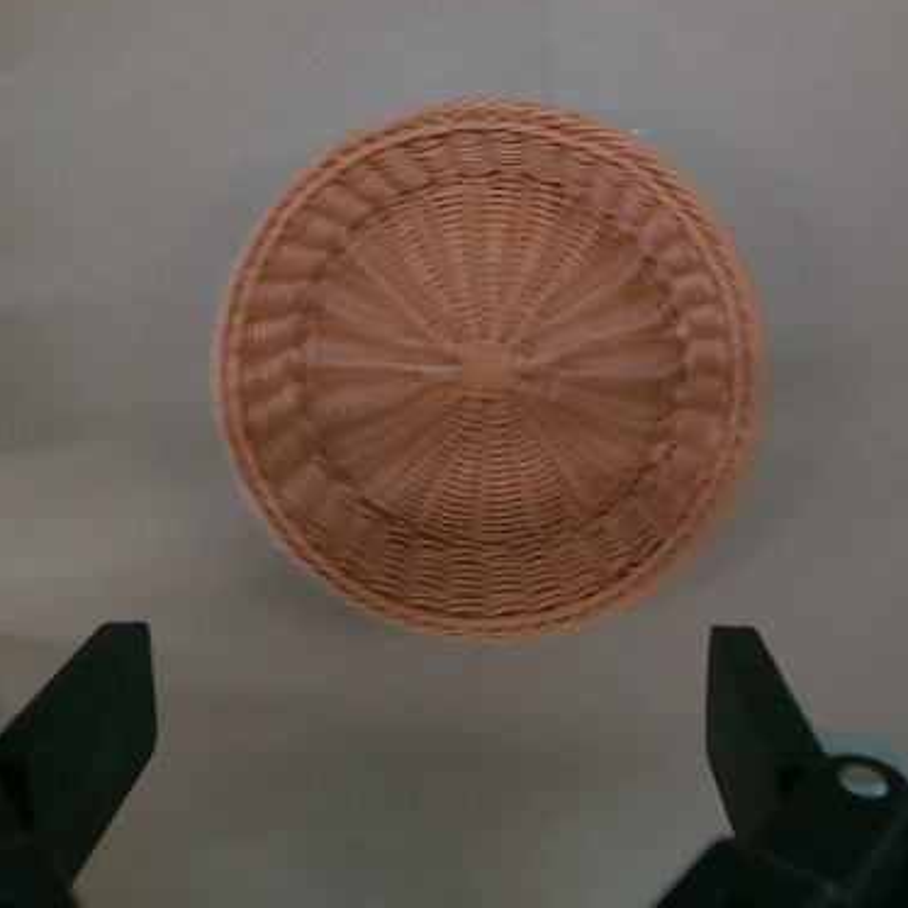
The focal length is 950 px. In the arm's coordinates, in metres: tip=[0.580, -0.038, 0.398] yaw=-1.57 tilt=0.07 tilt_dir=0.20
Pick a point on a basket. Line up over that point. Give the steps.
Basket: pixel (488, 371)
Spot straight below the gripper: (493, 363)
Error right in the image ≈ -0.003 m
Error up in the image ≈ -0.005 m
Image right, in the arm's axes = (cos(yaw), sin(yaw)) = (cos(-1.57), sin(-1.57)) = (0.001, -1.000)
Image up, in the arm's axes = (-sin(yaw), cos(yaw)) = (1.000, 0.001)
Move = error right * image right + error up * image up = -0.003 * (0.001, -1.000) + (-0.005) * (1.000, 0.001) = (-0.005, 0.003) m
Goal = tip + move = (0.580, -0.038) + (-0.005, 0.003) = (0.575, -0.035) m
Length of the move = sqrt((-0.005)^2 + 0.003^2) = 0.006 m
Lined up already (within 0.02 m)? 0.006 < 0.02, so yes
